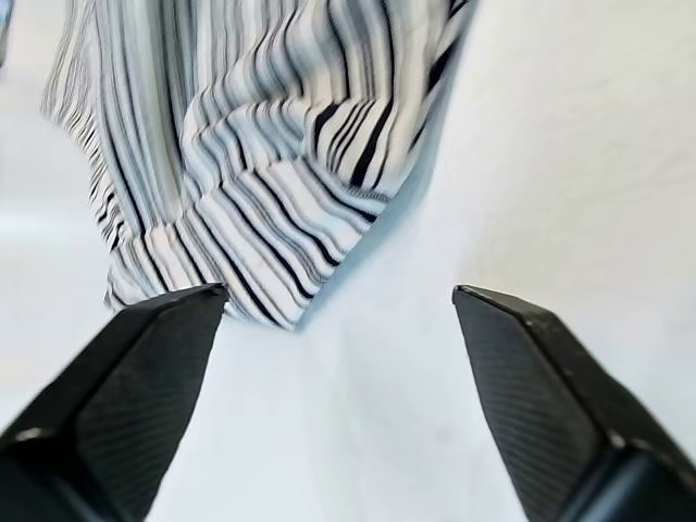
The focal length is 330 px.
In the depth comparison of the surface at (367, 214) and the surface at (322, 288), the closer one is the surface at (367, 214).
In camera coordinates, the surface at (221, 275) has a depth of 17 centimetres.
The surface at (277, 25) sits 14 centimetres from the camera.
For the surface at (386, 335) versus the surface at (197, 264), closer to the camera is the surface at (386, 335).
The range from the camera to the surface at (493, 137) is 11 centimetres.
